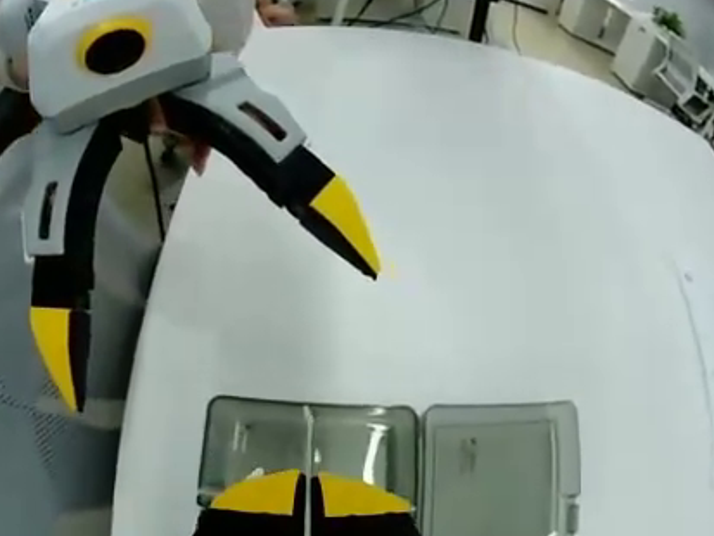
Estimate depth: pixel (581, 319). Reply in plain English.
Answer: Depth: 28.1 cm.
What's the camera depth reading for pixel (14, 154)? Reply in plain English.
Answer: It's roughly 15.7 cm from the lens.
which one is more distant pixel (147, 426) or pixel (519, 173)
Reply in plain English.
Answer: Farther: pixel (519, 173)
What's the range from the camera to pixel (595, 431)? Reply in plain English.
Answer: Approximately 22.9 cm.
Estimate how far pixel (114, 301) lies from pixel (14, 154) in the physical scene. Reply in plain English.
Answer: Straight line: 14.3 cm.
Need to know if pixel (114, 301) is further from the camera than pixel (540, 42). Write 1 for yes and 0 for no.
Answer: 0
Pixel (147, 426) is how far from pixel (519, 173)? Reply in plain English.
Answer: approx 42.4 cm
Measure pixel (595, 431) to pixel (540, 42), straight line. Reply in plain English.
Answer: That's roughly 357.9 cm.
